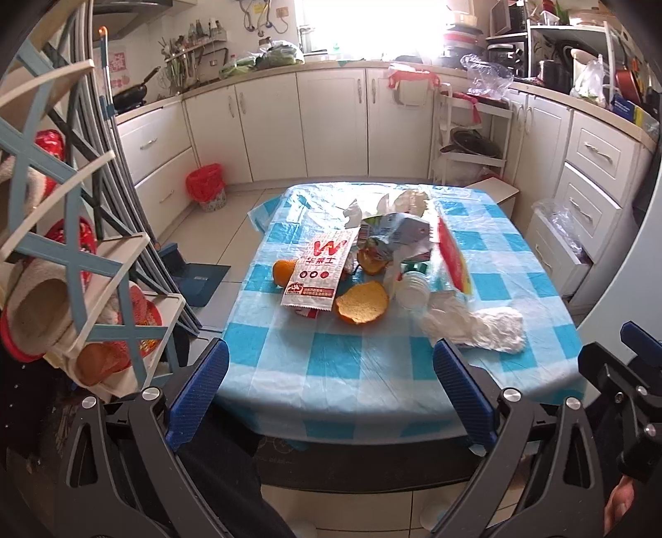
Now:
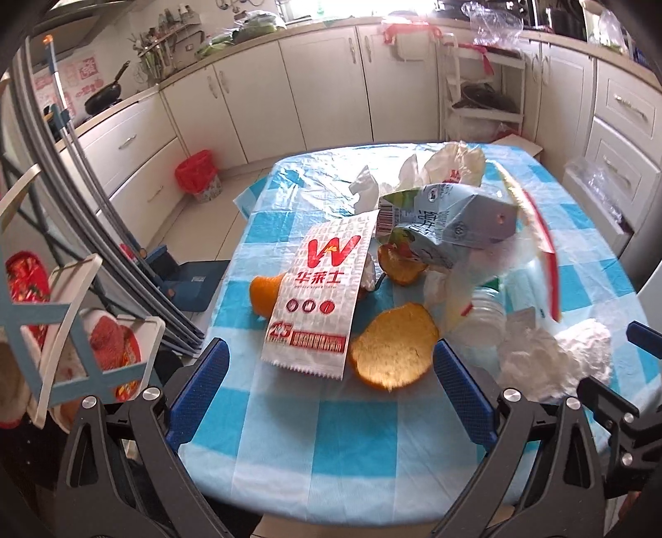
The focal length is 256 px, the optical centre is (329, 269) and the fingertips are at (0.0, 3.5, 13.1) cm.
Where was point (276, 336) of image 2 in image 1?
[292, 290]
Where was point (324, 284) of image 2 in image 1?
[323, 264]
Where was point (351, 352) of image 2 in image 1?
[336, 302]
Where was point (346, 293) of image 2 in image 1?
[336, 268]
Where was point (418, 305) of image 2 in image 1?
[378, 282]
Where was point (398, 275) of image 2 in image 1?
[368, 268]
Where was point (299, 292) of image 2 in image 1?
[308, 267]
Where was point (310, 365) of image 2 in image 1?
[312, 304]
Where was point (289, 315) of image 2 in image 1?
[301, 279]
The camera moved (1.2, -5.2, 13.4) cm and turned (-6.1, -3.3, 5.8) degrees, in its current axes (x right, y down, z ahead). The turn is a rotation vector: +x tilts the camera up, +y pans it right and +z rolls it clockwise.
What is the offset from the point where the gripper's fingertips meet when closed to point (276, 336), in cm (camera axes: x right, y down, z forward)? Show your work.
In image 1: (292, 290)
Lens distortion: small
Without the rotation = (292, 290) rotated by (6.1, 3.3, -5.8) degrees = (308, 266)
Parallax in y = 266 - 336 = -70 px
Pixels from centre = 266 - 269 = -3 px
Depth = (focal length * move down - pixels from centre * move ahead) / parallax = (256 * (-5.2) - (-3) * 13.4) / (-70) = (-1331.2 - (-40.2)) / (-70) = -1291 / (-70) = 18.4 cm
Right of the camera ≈ -4.0 cm
Down from the camera ≈ 5.0 cm
Offset = (right, down, depth) - fingertips = (-4.0, 5.0, 18.4) - (0.0, 3.5, 13.1) = (-4.0, 1.5, 5.3) cm
If I closed now, would that point be between the fingertips? no
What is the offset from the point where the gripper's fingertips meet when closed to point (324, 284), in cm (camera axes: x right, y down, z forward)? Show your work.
In image 1: (323, 264)
Lens distortion: small
Without the rotation = (323, 264) rotated by (6.1, 3.3, -5.8) degrees = (336, 236)
Parallax in y = 236 - 284 = -48 px
Pixels from centre = 236 - 269 = -33 px
Depth = (focal length * move down - pixels from centre * move ahead) / parallax = (256 * (-5.2) - (-33) * 13.4) / (-48) = (-1331.2 - (-442.2)) / (-48) = -889 / (-48) = 18.5 cm
Right of the camera = (x - centre x) * depth / focal length = (324 - 329) * 18.5 / 256 = -0.4 cm
Down from the camera = (y - centre y) * depth / focal length = (284 - 269) * 18.5 / 256 = 1.1 cm
Offset = (right, down, depth) - fingertips = (-0.4, 1.1, 18.5) - (0.0, 3.5, 13.1) = (-0.4, -2.4, 5.4) cm
If I closed now, would that point be between the fingertips? no
